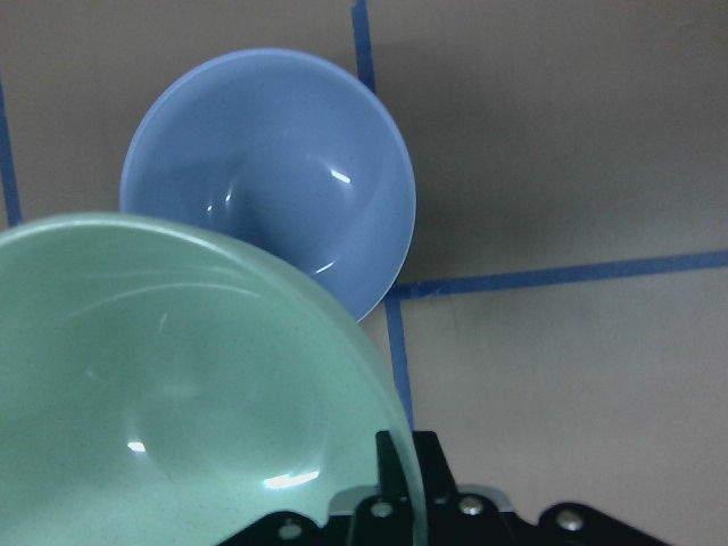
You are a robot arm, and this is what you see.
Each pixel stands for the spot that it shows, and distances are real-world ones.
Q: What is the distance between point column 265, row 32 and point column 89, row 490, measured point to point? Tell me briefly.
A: 266 mm or so.
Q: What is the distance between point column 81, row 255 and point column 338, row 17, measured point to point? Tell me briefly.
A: 230 mm or so.
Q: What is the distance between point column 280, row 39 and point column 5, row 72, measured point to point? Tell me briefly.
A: 178 mm or so.
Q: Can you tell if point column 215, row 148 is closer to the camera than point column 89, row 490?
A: no
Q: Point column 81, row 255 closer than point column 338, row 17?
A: yes
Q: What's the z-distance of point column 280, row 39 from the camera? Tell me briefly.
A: It's roughly 323 mm from the lens.
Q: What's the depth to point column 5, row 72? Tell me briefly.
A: 333 mm or so.
